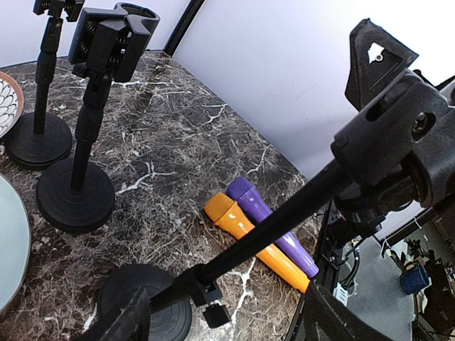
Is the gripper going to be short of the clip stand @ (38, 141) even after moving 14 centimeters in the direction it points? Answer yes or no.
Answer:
yes
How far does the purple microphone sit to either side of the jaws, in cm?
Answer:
right by 3.2 centimeters
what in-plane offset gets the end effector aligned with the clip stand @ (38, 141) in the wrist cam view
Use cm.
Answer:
left by 26.1 centimeters and up by 1.4 centimeters
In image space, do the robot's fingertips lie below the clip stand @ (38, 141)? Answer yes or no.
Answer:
yes
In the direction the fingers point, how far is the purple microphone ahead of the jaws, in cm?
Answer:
30.1 centimeters
